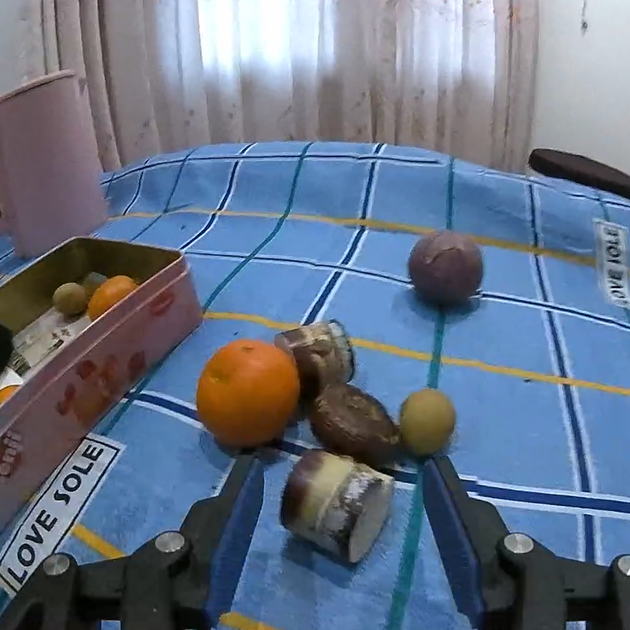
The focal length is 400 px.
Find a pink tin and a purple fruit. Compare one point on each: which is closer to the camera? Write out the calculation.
Pink tin: at (75, 383), depth ≈ 16.6 cm
Purple fruit: at (444, 267), depth ≈ 23.2 cm
Compare the depths: 16.6 < 23.2
Answer: pink tin
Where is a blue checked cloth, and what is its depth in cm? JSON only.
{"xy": [563, 499], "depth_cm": 14.4}
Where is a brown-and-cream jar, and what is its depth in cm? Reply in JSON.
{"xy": [336, 506], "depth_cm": 12.1}
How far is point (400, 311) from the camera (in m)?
0.252
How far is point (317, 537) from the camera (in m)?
0.124
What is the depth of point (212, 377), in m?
0.163
